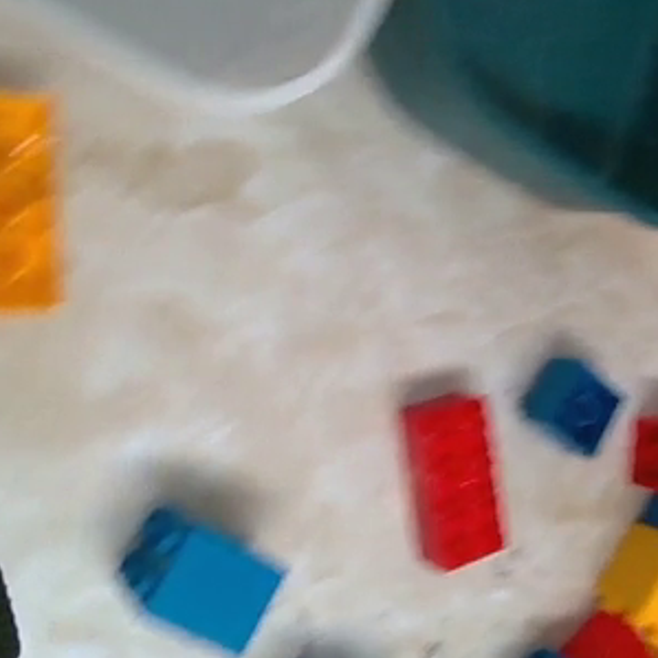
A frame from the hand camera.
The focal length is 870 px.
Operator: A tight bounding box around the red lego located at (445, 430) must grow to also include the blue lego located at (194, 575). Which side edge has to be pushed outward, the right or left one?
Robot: left
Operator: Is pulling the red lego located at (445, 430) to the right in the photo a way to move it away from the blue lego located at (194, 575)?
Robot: yes
